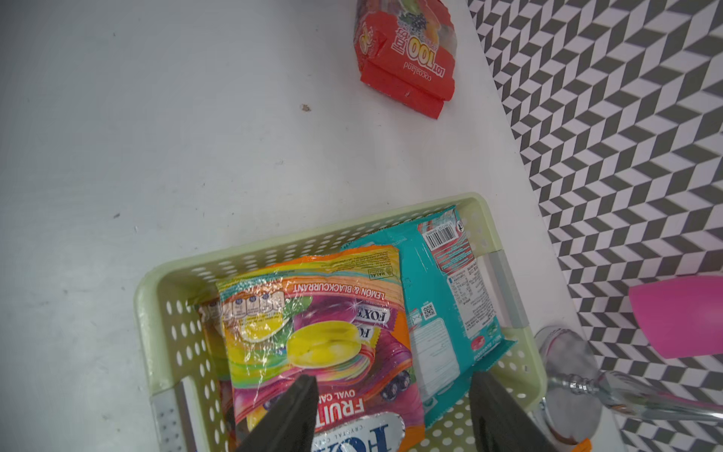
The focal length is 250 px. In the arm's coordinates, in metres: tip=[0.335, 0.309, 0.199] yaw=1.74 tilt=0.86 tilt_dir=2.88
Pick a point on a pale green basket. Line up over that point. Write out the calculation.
Pale green basket: at (179, 369)
Going straight down, the gripper lands at: (323, 350)
Error right in the picture ≈ -0.086 m
Error up in the picture ≈ -0.009 m
Picture right, in the arm's axes = (cos(yaw), sin(yaw)) = (cos(1.74), sin(1.74)) = (-0.168, 0.986)
Picture up, in the arm's axes = (-sin(yaw), cos(yaw)) = (-0.986, -0.168)
Move = error right * picture right + error up * picture up = -0.086 * (-0.168, 0.986) + (-0.009) * (-0.986, -0.168) = (0.023, -0.083) m
Target = tip + move = (0.335, 0.309) + (0.023, -0.083) = (0.358, 0.226) m
Distance to move = sqrt(0.023^2 + (-0.083)^2) = 0.086 m
Already lined up (within 0.02 m)? 0.086 >= 0.02, so no
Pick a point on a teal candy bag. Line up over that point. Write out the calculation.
Teal candy bag: at (455, 335)
Going straight down, the gripper lands at: (323, 350)
Error right in the picture ≈ 0.136 m
Error up in the picture ≈ 0.008 m
Picture right, in the arm's axes = (cos(yaw), sin(yaw)) = (cos(1.74), sin(1.74)) = (-0.168, 0.986)
Picture up, in the arm's axes = (-sin(yaw), cos(yaw)) = (-0.986, -0.168)
Move = error right * picture right + error up * picture up = 0.136 * (-0.168, 0.986) + 0.008 * (-0.986, -0.168) = (-0.031, 0.133) m
Target = tip + move = (0.335, 0.309) + (-0.031, 0.133) = (0.304, 0.442) m
Distance to move = sqrt((-0.031)^2 + 0.133^2) = 0.137 m
Already lined up (within 0.02 m)? 0.137 >= 0.02, so no
